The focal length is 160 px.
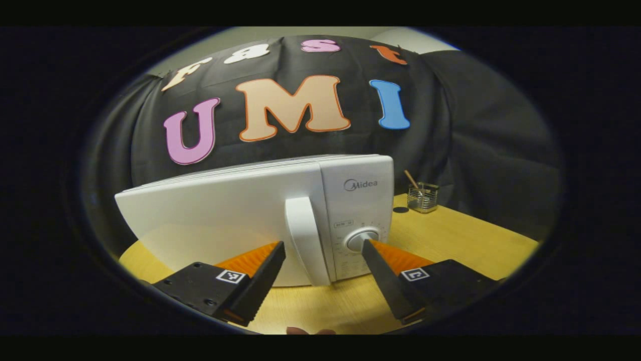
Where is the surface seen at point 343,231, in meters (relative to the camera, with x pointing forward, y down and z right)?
(0.162, 0.061, 0.024)

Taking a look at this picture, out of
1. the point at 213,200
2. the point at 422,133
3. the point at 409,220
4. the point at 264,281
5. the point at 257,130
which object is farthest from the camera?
the point at 422,133

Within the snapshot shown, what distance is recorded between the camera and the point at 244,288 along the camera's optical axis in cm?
5.9

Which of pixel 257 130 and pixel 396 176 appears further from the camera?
pixel 396 176

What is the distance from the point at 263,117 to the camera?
458 millimetres

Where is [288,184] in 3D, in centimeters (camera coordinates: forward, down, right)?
(14.0, 0.4, -2.8)

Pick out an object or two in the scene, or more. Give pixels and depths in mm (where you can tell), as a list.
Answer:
- door handle (303, 241): 131 mm
- dial (362, 240)
- counter (451, 236): 254 mm
- small wire holder (423, 197)

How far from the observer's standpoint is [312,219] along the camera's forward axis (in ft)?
0.425

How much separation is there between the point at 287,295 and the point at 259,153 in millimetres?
448

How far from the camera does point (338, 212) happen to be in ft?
0.507

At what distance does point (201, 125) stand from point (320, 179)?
0.543 meters

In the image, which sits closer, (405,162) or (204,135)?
(204,135)

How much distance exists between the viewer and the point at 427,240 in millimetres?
271

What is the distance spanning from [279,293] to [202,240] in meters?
0.143

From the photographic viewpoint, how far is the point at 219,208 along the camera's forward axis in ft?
0.449

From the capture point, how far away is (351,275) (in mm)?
194

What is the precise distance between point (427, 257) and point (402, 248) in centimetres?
5.8

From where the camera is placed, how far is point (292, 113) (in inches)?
18.60
